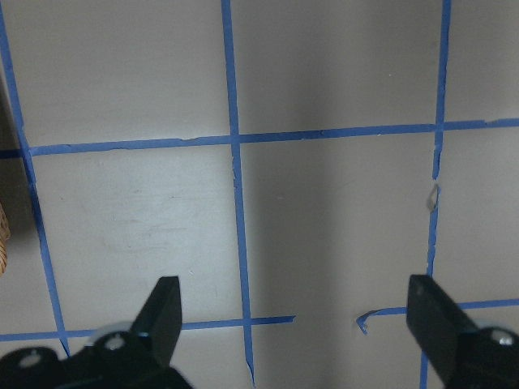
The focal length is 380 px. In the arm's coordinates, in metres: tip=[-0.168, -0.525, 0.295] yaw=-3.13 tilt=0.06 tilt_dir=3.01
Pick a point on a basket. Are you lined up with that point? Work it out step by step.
Basket: pixel (4, 226)
Spot straight below the gripper: (266, 173)
Gap right in the image: about -0.299 m
Gap up in the image: about -0.052 m
Image right, in the arm's axes = (cos(yaw), sin(yaw)) = (cos(-3.13), sin(-3.13)) = (-1.000, -0.012)
Image up, in the arm's axes = (-sin(yaw), cos(yaw)) = (0.012, -1.000)
Move = gap right * image right + gap up * image up = -0.299 * (-1.000, -0.012) + (-0.052) * (0.012, -1.000) = (0.298, 0.056) m
Goal = tip + move = (-0.168, -0.525) + (0.298, 0.056) = (0.130, -0.469) m
Length of the move = sqrt(0.298^2 + 0.056^2) = 0.303 m
Lined up (within 0.02 m)? 0.303 >= 0.02, so no
